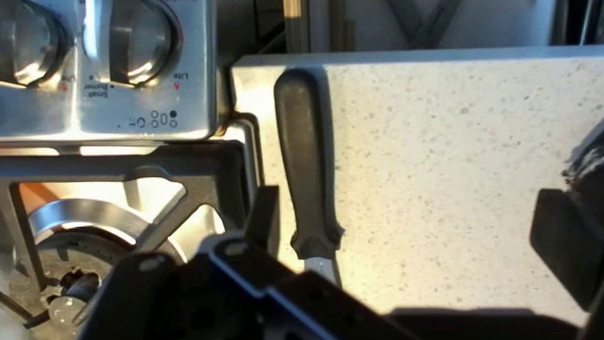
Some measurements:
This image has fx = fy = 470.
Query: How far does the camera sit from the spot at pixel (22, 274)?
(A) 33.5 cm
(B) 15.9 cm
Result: A
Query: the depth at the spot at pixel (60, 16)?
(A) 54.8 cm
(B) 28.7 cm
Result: B
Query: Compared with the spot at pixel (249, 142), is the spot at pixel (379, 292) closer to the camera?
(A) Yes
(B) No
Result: B
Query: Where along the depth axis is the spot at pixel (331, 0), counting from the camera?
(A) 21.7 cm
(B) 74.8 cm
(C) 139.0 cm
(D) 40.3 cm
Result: D
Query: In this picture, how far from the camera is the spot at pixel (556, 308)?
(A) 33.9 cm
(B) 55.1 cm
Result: A
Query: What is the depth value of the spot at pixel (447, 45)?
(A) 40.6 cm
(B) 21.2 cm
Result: A
